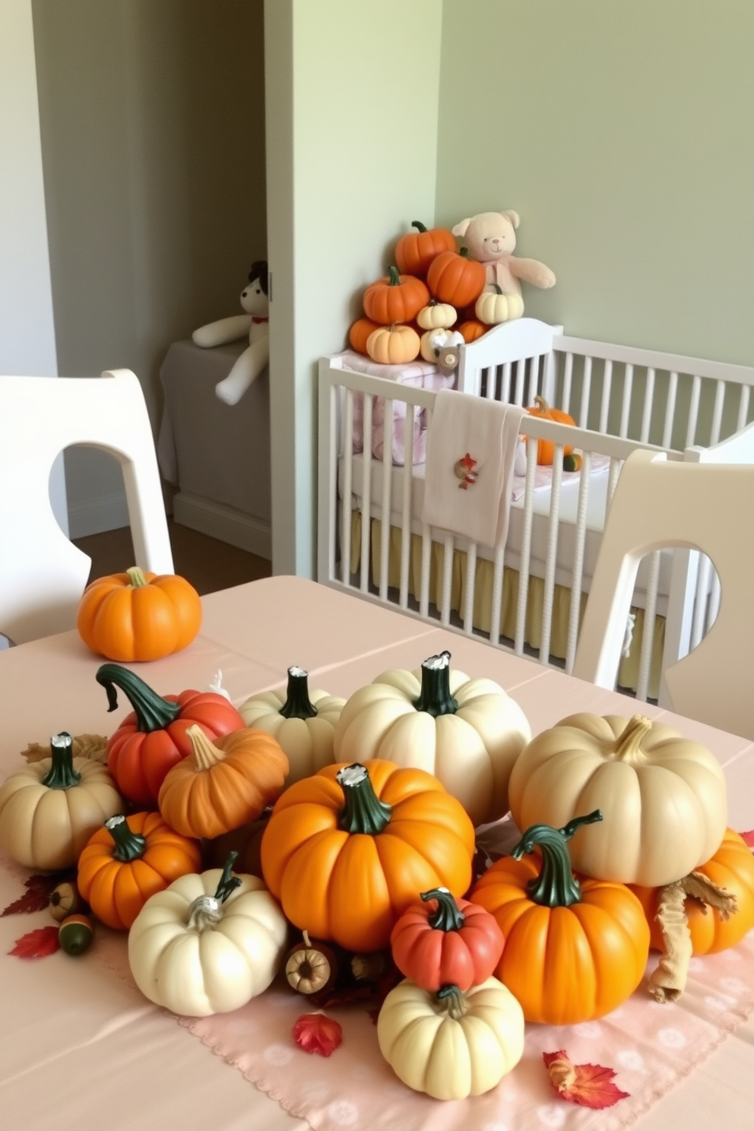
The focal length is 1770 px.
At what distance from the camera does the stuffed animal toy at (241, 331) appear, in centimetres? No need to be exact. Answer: About 457 centimetres
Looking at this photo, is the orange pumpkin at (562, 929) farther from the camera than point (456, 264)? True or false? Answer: False
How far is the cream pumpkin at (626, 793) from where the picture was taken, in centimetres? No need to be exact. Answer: About 172 centimetres
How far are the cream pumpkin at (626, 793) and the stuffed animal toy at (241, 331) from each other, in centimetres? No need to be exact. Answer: About 302 centimetres
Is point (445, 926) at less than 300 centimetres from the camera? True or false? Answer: True
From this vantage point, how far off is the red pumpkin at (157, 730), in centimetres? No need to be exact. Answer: About 184 centimetres
